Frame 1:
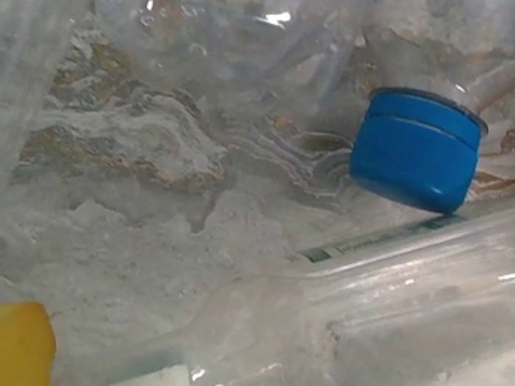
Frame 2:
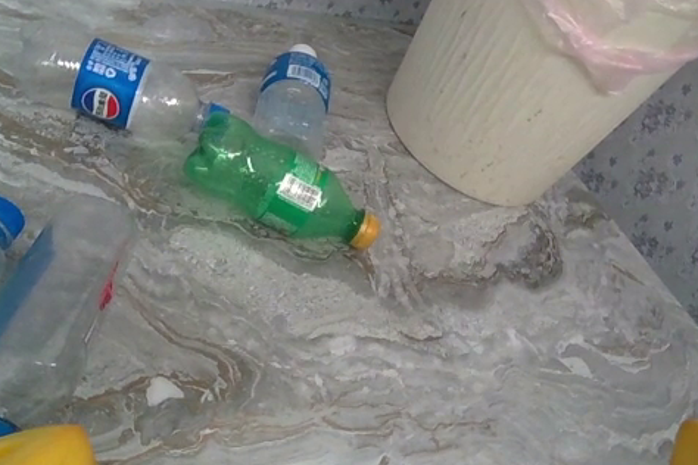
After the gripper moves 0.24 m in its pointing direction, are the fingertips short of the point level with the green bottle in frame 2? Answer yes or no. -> Yes.
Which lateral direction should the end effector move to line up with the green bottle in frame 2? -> Left.
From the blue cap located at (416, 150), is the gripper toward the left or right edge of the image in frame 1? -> Left.
